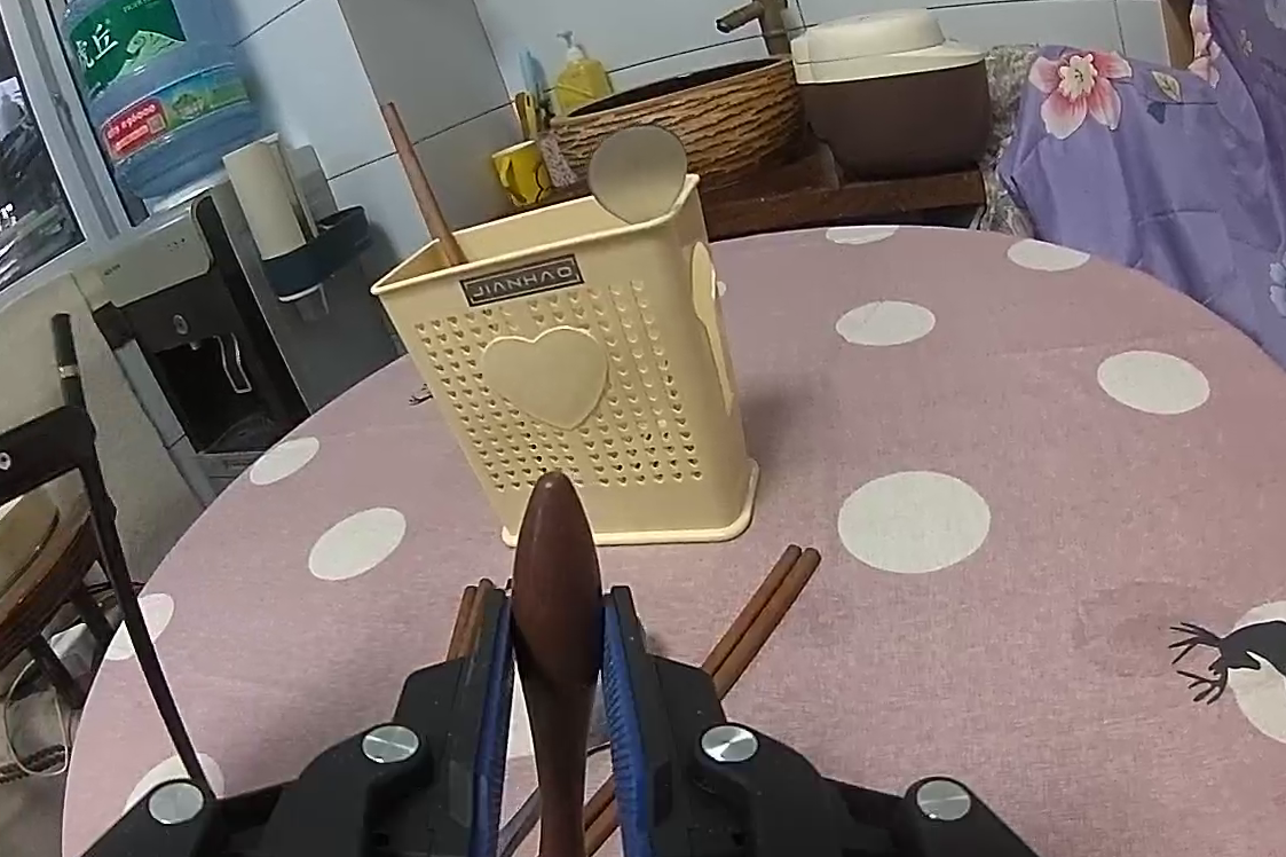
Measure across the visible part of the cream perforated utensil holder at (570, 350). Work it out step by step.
True size ≈ 16.6 cm
Edge pixels: (530, 211), (600, 542)
Size in pixels = √((600 − 530)² + (542 − 211)²) = 338 px
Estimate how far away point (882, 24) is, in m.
0.606
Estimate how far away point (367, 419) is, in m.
0.595
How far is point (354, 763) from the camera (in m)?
0.071
